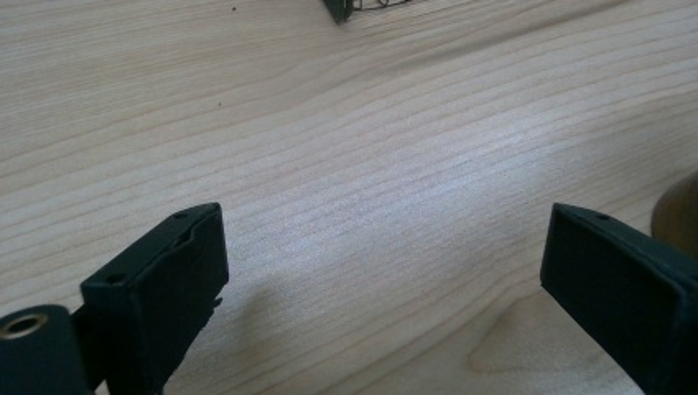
(1) Based on this photo, what's the distance between pixel (244, 242) and pixel (254, 227)? [millimeters] Reply in plain English.
Solution: The segment joining pixel (244, 242) and pixel (254, 227) has a length of 6 mm.
(2) Based on this photo, what's the distance between pixel (387, 236) and pixel (38, 79)? [millimeters] Reply in plain English.
Solution: The segment joining pixel (387, 236) and pixel (38, 79) has a length of 161 mm.
(3) Based on this photo, what's the distance between pixel (12, 213) and pixel (46, 137)? [millimeters] Reply in plain English.
Solution: The segment joining pixel (12, 213) and pixel (46, 137) has a length of 32 mm.
(4) Can you tell how far pixel (244, 242) is from the camera? [millimeters] Reply in plain English.
Solution: The z-distance from the camera to pixel (244, 242) is 118 mm.
(5) Find the distance between pixel (60, 195) and the camera. [millimeters] Reply in plain English.
Solution: The distance between the lens and pixel (60, 195) is 125 mm.
(6) How far from the camera would you say pixel (38, 79) is? [millimeters] Reply in plain English.
Solution: The range from the camera to pixel (38, 79) is 151 mm.
